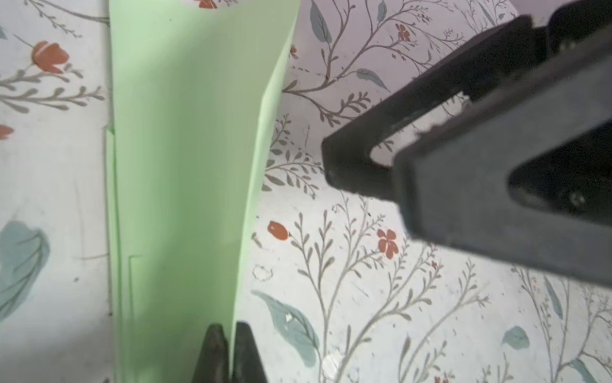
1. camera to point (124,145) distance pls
100 mm
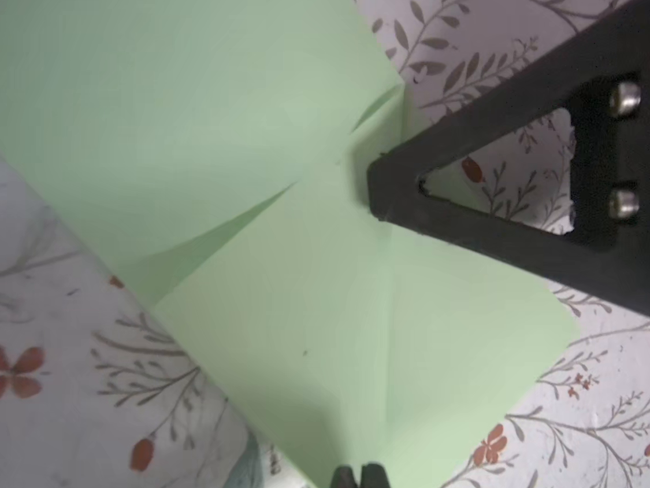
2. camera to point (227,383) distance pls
111 mm
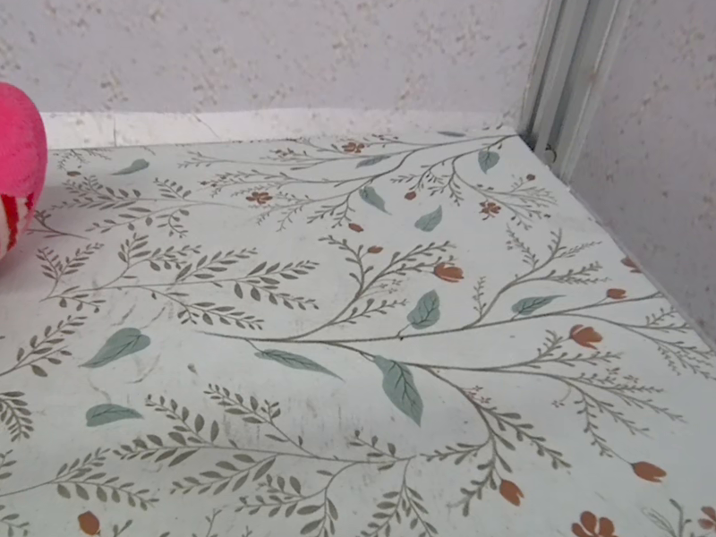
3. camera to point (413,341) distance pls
288 mm
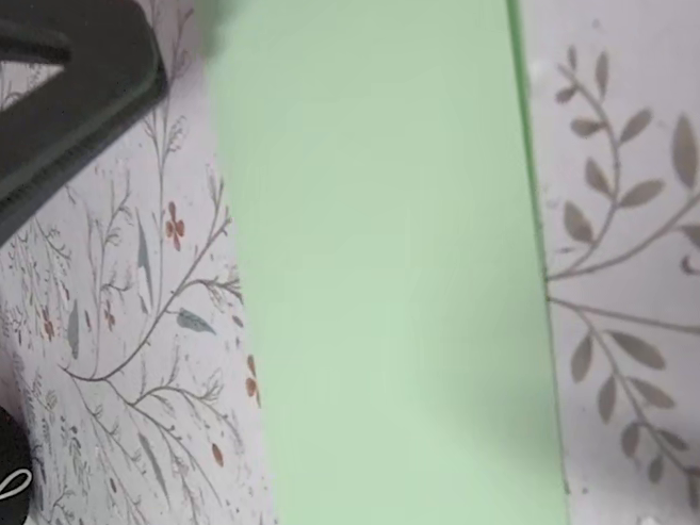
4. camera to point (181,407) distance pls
252 mm
